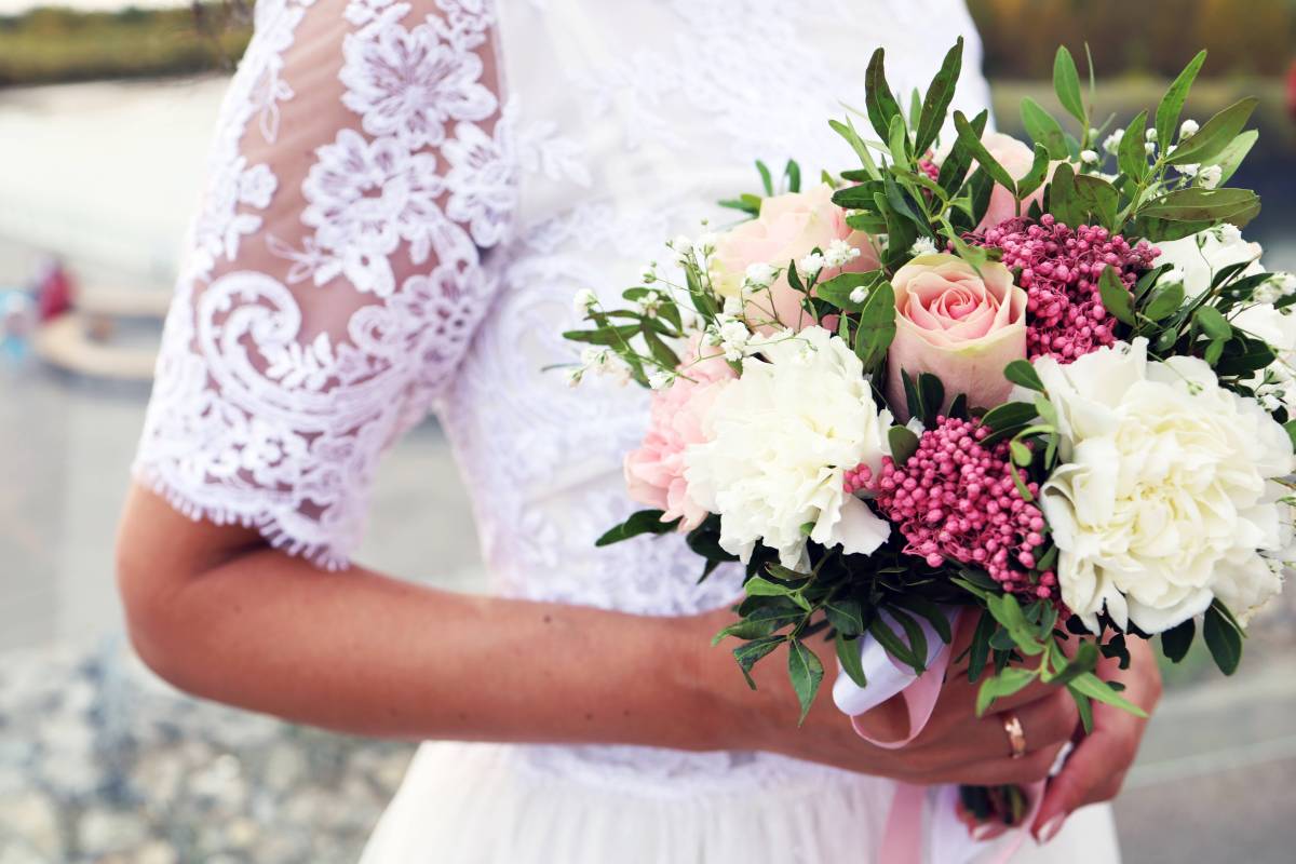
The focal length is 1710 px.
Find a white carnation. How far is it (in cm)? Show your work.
Position in the image: (791, 450)
Endpoints: (770, 547), (817, 326)
Size in the image = sqrt((817 - 770)^2 + (547 - 326)^2) = 226 px
Real size ≈ 8.0 cm
Distance = focal length * real size / size in the image = 1710 * 8.0 / 226 = 60.5 cm
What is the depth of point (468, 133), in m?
0.769
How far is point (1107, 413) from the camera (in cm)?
57.9
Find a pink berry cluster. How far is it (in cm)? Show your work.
Position in the image: (961, 505)
Endpoints: (883, 459), (1055, 578)
Size in the image = sqrt((1055 - 883)^2 + (578 - 459)^2) = 209 px
Real size ≈ 7.2 cm
Distance = focal length * real size / size in the image = 1710 * 7.2 / 209 = 58.9 cm
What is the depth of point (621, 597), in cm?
83.7
